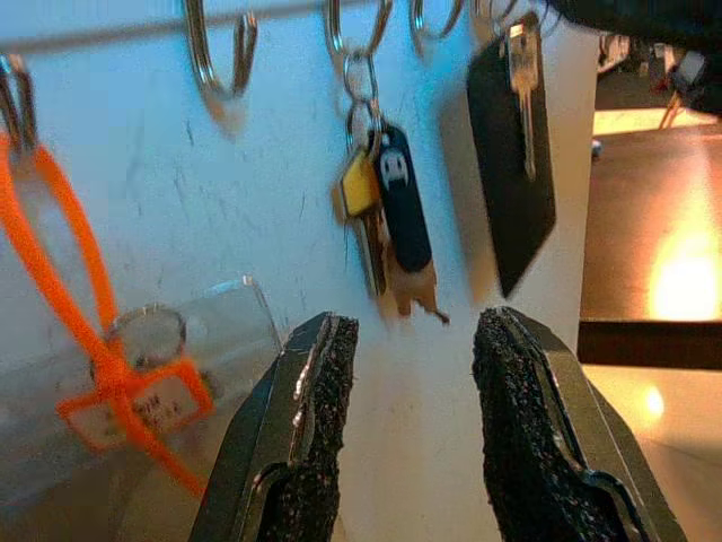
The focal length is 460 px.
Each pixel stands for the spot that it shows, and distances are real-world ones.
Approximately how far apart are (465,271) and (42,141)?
0.506 ft

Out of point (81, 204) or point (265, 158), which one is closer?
point (81, 204)

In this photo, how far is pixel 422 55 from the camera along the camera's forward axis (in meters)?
0.149

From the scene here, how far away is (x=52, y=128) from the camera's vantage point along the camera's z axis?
2.90 inches

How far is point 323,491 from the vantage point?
73 mm

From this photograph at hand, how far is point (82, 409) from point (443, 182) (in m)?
0.133

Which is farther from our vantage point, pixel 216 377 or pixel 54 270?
pixel 216 377

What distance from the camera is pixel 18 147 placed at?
71 millimetres

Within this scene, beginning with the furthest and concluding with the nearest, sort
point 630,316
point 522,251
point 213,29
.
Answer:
1. point 630,316
2. point 522,251
3. point 213,29

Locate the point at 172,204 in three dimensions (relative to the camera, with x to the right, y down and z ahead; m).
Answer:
(-0.039, -0.013, 0.093)

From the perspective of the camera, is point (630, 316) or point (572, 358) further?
point (630, 316)

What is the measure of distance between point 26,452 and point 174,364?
27 mm

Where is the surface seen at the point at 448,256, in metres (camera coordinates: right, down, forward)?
(0.033, -0.005, 0.181)

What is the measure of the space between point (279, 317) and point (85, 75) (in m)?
0.066

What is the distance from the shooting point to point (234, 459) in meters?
0.068

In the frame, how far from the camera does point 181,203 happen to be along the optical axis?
9.4 centimetres

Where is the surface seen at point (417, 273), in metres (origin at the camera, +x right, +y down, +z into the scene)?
(0.017, 0.001, 0.152)

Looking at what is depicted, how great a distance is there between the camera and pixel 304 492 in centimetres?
6.7

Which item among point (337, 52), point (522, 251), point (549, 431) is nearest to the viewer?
point (549, 431)

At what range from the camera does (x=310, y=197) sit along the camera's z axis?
0.399 ft

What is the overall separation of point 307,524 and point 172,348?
0.047 metres

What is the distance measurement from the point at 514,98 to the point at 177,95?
141 mm

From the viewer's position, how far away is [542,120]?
0.205 m
